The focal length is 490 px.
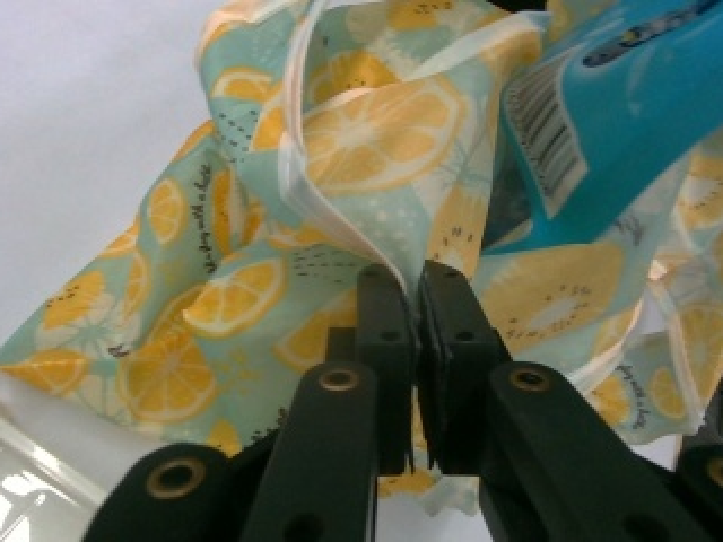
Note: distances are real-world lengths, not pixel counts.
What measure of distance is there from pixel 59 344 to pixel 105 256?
0.044 metres

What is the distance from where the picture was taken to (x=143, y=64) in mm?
284

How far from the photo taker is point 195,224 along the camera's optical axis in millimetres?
204

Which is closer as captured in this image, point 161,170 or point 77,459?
point 77,459

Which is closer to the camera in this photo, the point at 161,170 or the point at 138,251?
the point at 138,251

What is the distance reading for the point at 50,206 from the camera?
9.04 inches

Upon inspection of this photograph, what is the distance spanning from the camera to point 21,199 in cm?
22.6

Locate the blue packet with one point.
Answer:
[658,77]

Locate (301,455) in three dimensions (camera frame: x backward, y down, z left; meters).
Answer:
(-0.056, 0.021, 0.007)

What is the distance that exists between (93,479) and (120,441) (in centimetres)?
1.6

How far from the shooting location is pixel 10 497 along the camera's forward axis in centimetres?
17.5

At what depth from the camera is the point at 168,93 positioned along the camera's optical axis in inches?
11.12

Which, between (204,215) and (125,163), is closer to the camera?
(204,215)

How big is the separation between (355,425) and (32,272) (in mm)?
212

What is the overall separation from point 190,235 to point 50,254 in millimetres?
72

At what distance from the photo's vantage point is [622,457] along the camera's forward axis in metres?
0.055

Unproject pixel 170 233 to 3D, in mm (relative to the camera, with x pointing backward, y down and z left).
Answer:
(-202, -15, 79)

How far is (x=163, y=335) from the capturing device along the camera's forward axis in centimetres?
20.3
